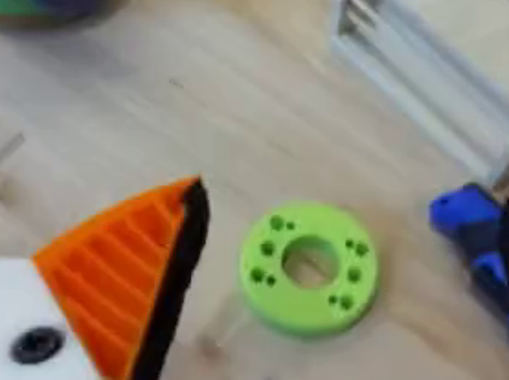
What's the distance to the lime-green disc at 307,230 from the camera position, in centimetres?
43.5 centimetres
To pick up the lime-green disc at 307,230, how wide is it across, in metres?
0.085 metres
